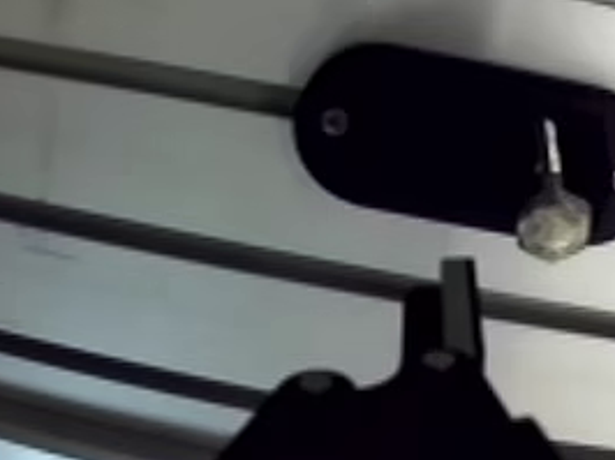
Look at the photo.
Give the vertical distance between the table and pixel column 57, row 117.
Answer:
It's 0 millimetres up.
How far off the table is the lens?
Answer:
The camera is at 242 millimetres.
